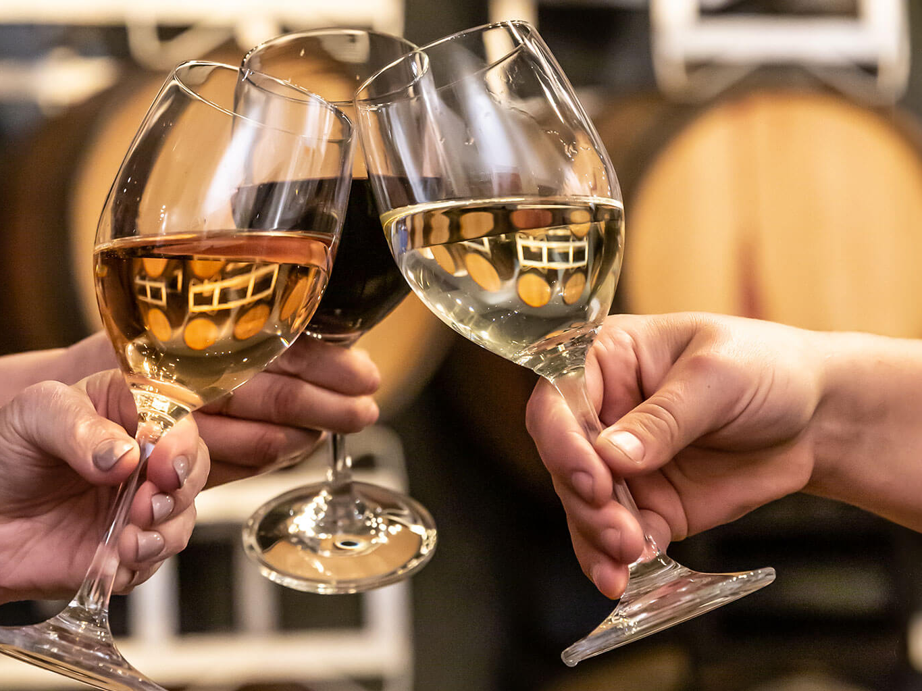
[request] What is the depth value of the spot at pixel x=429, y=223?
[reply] ~43.3 cm.
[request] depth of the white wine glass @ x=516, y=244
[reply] ~42.1 cm.
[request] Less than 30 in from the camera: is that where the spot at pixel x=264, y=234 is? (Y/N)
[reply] Y.
